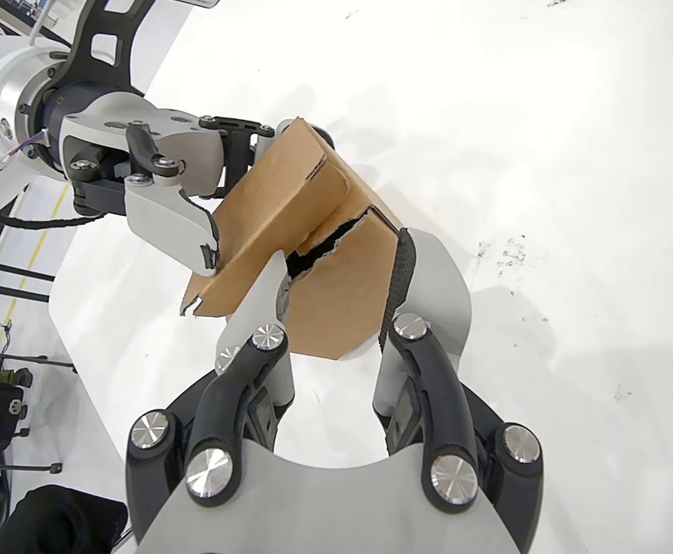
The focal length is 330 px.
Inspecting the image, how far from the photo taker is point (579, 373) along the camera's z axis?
0.448 ft

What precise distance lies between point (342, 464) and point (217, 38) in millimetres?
515

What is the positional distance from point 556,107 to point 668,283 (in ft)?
0.344

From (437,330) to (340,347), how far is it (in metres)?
0.093

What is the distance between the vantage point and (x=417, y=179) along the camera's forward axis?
0.662 ft

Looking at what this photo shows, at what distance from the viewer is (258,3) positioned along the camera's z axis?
377 mm

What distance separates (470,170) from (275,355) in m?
0.157

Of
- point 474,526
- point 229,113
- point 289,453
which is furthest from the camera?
point 229,113

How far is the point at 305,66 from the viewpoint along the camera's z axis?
0.294 m

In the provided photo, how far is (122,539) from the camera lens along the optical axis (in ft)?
3.277

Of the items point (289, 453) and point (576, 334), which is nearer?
point (576, 334)

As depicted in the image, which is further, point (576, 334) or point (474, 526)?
point (576, 334)

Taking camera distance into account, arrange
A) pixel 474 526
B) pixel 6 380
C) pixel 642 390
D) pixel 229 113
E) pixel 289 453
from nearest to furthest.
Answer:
pixel 474 526
pixel 642 390
pixel 289 453
pixel 229 113
pixel 6 380

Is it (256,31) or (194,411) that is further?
(256,31)

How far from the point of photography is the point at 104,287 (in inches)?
16.16

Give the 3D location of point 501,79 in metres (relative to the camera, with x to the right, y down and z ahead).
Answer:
(0.101, -0.121, 0.182)

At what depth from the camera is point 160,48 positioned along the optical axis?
7.095 feet

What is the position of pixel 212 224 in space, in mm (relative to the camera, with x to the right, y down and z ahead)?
(-43, -18, 114)

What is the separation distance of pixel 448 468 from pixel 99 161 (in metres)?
0.166

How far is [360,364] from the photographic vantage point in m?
0.197

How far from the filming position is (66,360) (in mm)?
1706

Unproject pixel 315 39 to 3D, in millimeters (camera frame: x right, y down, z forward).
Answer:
(-23, -233, 296)

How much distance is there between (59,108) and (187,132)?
69mm
